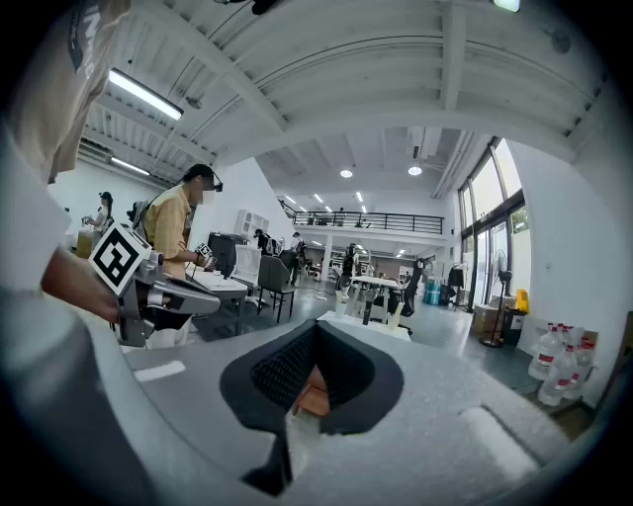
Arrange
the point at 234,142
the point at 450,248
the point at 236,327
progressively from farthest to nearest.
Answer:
the point at 450,248
the point at 234,142
the point at 236,327

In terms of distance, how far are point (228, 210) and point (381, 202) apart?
647.9 cm

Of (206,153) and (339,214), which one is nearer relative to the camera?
(206,153)

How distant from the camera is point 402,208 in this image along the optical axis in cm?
623.9

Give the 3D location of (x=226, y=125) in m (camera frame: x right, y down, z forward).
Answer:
(-1.335, -1.887, 1.663)

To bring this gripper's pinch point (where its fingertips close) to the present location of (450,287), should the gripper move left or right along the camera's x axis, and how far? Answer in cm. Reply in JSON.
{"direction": "right", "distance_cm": 448.7}

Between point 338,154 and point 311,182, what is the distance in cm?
220.0

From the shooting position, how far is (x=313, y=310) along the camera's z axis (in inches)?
101.87

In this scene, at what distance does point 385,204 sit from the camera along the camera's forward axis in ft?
21.818

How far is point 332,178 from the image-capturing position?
716.7cm

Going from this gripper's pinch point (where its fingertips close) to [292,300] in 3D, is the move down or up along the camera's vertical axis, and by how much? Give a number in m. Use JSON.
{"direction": "down", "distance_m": 0.679}

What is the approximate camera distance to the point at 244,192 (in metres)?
3.710

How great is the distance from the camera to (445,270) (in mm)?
4598

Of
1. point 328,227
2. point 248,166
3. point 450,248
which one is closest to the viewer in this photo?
point 248,166

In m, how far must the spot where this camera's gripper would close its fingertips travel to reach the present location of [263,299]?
2.651

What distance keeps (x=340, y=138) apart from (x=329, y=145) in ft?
2.011

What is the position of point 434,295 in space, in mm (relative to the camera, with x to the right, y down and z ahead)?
(4035, 1510, 4151)

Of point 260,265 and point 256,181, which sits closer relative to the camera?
point 260,265

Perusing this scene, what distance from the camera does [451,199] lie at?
14.820 feet

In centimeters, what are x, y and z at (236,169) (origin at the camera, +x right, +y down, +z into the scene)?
(-197.5, -205.2, 328.8)

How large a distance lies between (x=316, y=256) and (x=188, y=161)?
6.131 metres

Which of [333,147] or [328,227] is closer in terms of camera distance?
[333,147]

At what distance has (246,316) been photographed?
1743 mm

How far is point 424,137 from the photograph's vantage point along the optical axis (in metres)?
3.343

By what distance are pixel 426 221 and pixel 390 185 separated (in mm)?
2330

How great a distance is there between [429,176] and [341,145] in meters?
4.075

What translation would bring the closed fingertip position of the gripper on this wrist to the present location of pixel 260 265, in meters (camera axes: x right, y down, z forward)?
(-0.666, 0.135, 1.691)
